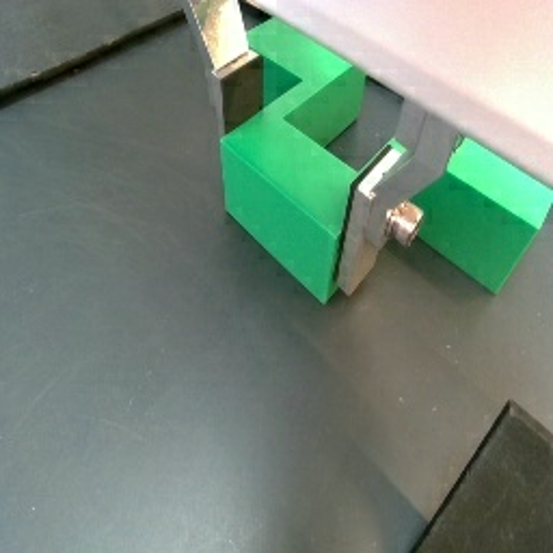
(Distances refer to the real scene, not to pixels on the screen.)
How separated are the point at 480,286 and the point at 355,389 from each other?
7.1 cm

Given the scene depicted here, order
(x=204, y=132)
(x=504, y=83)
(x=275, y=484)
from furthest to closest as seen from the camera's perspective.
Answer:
(x=204, y=132)
(x=275, y=484)
(x=504, y=83)

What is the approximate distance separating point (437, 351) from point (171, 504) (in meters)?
0.10

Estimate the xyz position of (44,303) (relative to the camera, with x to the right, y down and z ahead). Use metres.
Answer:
(-0.092, 0.008, 0.137)

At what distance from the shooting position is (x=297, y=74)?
186mm

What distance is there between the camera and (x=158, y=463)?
0.353 feet

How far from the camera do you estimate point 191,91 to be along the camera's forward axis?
0.723 feet

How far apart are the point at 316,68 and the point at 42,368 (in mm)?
171

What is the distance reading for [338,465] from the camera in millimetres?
108

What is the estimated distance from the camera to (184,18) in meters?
0.28

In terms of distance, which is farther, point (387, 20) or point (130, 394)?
point (130, 394)

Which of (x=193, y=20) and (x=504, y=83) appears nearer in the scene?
(x=504, y=83)

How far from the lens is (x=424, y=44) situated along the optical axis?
0.06 meters

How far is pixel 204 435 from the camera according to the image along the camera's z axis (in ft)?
0.37

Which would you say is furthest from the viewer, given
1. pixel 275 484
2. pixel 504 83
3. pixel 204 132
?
pixel 204 132

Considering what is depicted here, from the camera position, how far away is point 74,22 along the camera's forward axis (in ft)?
0.74

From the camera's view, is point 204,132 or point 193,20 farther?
point 204,132

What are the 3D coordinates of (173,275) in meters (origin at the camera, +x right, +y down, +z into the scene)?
(-0.041, -0.001, 0.145)

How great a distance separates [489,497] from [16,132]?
9.92 inches

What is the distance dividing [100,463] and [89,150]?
0.14m

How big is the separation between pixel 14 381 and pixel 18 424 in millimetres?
14

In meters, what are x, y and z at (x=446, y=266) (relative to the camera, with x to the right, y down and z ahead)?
(0.079, -0.004, 0.151)

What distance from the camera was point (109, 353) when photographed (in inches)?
4.97
